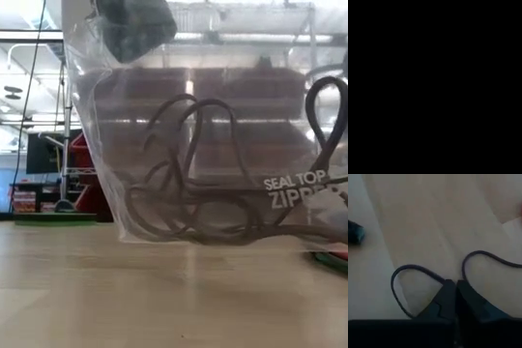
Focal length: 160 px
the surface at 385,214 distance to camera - 0.115 m
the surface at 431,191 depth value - 0.119 m
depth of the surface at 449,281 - 0.101 m
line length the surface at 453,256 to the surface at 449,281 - 0.016 m
